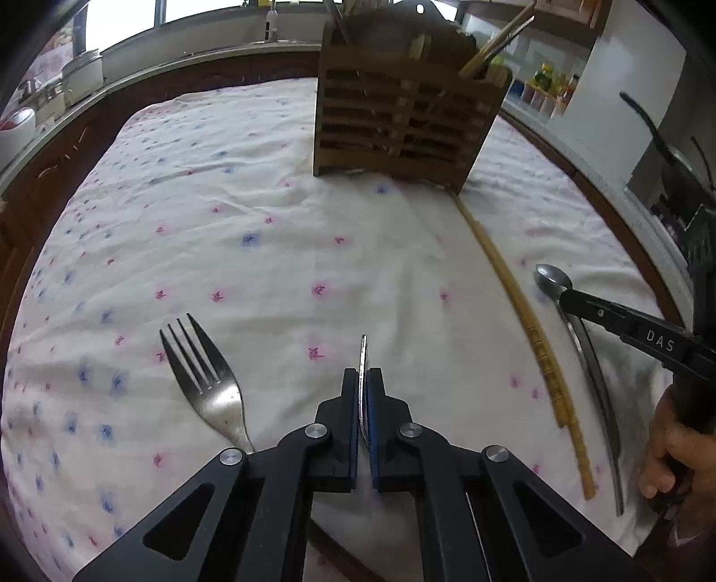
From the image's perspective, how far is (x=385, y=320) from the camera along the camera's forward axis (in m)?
0.15

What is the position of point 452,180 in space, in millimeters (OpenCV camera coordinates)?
(83, -118, 228)

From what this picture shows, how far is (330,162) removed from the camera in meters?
0.21

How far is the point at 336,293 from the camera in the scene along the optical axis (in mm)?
150

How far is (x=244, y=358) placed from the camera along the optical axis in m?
0.12

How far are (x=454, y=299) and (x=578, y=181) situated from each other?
54.5 cm

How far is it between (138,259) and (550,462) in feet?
0.95

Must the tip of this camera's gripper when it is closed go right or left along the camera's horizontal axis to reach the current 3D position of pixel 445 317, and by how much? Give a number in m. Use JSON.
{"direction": "right", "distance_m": 0.048}

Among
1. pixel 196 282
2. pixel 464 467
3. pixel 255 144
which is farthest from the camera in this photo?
pixel 255 144

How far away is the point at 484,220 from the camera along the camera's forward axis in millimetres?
218

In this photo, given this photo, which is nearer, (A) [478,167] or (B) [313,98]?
(A) [478,167]

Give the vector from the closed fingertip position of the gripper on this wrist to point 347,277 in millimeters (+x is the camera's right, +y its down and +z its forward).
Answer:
(-8, -52, 27)

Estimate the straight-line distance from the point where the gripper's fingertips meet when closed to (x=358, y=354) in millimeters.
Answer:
12

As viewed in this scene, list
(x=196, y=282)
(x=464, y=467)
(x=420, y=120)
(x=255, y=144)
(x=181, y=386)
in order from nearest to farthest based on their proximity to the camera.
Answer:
(x=464, y=467) < (x=181, y=386) < (x=196, y=282) < (x=420, y=120) < (x=255, y=144)

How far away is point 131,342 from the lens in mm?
112

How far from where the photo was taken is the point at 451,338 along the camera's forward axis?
14.7 cm

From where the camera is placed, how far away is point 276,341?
129 mm

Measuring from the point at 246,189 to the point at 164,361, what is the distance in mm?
145

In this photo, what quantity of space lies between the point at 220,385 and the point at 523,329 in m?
0.18

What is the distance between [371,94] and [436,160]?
0.08m

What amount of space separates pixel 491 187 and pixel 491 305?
0.562 feet

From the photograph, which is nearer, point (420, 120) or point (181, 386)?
point (181, 386)

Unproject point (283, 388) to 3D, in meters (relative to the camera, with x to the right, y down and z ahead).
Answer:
(-0.036, 0.037, 0.118)

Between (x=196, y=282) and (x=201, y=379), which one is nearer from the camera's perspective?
(x=201, y=379)

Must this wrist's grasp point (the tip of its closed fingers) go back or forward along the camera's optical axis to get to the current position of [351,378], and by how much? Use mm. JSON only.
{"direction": "back", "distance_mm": 19}

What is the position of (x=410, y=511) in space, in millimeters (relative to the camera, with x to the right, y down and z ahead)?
(21, 90, 95)

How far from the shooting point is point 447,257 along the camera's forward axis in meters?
0.18
